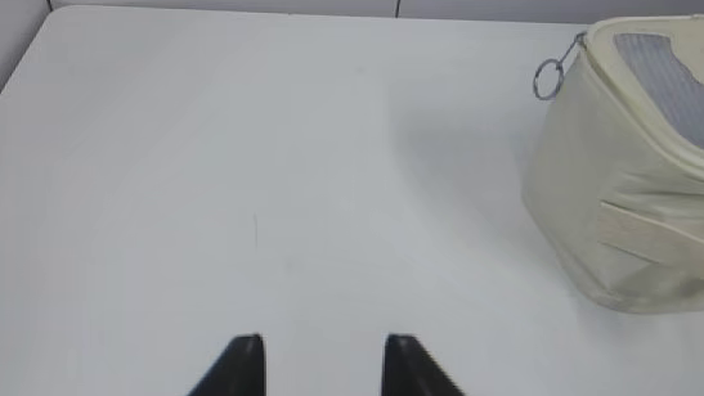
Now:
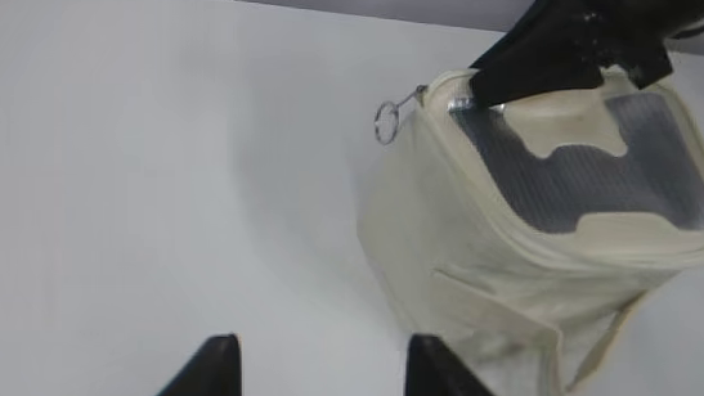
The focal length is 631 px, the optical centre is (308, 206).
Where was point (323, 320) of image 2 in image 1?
[491, 268]
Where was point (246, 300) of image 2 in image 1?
[418, 249]
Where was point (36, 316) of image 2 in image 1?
[244, 254]
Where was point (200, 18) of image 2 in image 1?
[366, 33]
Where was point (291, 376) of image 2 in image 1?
[463, 311]
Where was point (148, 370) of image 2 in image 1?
[335, 298]
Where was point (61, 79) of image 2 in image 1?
[254, 83]
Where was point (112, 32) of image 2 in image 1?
[293, 48]
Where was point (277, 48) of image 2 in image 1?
[436, 52]
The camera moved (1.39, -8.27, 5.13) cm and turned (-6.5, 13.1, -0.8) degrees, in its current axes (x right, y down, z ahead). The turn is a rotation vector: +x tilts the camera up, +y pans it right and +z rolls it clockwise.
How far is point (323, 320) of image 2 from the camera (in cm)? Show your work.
Same point in image 1: (491, 268)
Lens distortion: small
With the camera's turn undone = (491, 268) rotated by (6.5, -13.1, 0.8) degrees = (341, 196)
Disparity in y = 196 − 320 = -124 px
Pixels from centre = 196 − 206 = -10 px
Depth = (focal length × move down − pixels from centre × move ahead) / disparity = (631 × (-8.27) − (-10) × 5.13) / (-124) = (-5218.37 − (-51.3)) / (-124) = -5167.07 / (-124) = 41.7 cm
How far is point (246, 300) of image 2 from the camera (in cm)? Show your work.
Same point in image 1: (418, 249)
Lens distortion: small
With the camera's turn undone = (418, 249) rotated by (6.5, -13.1, 0.8) degrees = (272, 177)
Disparity in y = 177 − 300 = -123 px
Pixels from centre = 177 − 206 = -29 px
Depth = (focal length × move down − pixels from centre × move ahead) / disparity = (631 × (-8.27) − (-29) × 5.13) / (-123) = (-5218.37 − (-148.77)) / (-123) = -5069.6 / (-123) = 41.2 cm
